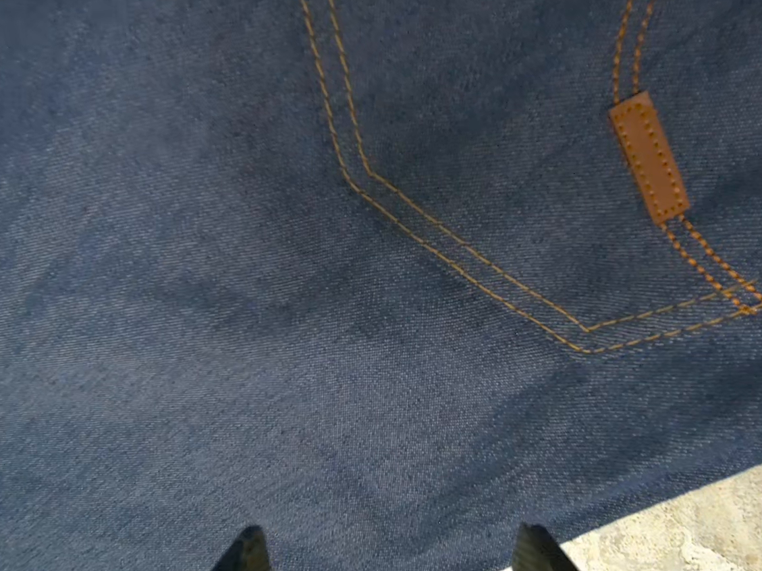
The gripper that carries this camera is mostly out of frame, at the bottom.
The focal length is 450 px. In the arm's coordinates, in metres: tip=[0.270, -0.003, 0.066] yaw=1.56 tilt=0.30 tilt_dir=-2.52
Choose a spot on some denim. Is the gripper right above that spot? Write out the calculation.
Denim: pixel (117, 344)
Spot straight below the gripper: (415, 414)
Gap right in the image ≈ -0.110 m
Gap up in the image ≈ 0.017 m
Image right, in the arm's axes = (cos(yaw), sin(yaw)) = (cos(1.56), sin(1.56)) = (0.011, 1.000)
Image up, in the arm's axes = (-sin(yaw), cos(yaw)) = (-1.000, 0.011)
Move = gap right · image right + gap up · image up = -0.110 · (0.011, 1.000) + 0.017 · (-1.000, 0.011) = (-0.018, -0.110) m
New position = tip + move = (0.270, -0.003) + (-0.018, -0.110) = (0.252, -0.113) m
Distance to move = √((-0.018)² + (-0.110)²) = 0.111 m
Lined up (within 0.02 m)? 0.111 ≥ 0.02, so no
